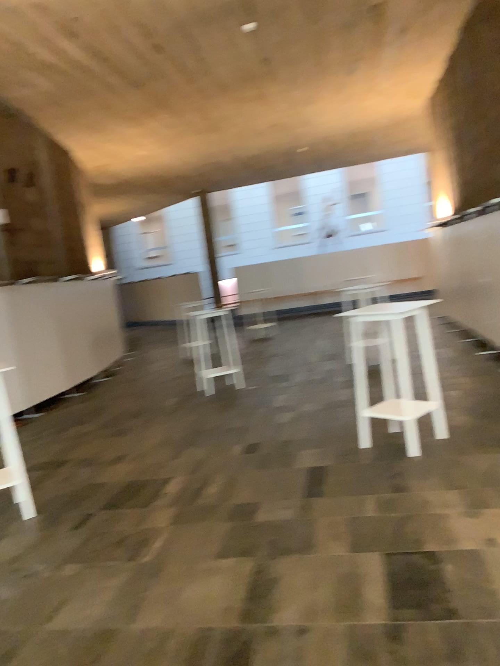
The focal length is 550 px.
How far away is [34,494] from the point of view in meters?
4.67

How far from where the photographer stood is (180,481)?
4473 mm

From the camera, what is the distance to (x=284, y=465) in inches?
178

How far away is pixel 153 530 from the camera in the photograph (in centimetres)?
366

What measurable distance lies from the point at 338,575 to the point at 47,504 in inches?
102

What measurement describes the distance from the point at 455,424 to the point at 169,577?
3018mm

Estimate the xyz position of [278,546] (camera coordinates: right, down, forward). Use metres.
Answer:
(0.17, 1.29, 3.22)

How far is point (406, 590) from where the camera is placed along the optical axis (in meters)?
2.62

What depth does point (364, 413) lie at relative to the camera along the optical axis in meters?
4.79

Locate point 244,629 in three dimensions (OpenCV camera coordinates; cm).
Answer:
(-2, 139, 252)

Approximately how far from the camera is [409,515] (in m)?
3.37

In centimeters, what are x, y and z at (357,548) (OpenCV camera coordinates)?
(60, 125, 307)

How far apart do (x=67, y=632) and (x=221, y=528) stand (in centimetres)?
113

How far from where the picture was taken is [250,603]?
270cm

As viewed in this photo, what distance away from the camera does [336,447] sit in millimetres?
4785
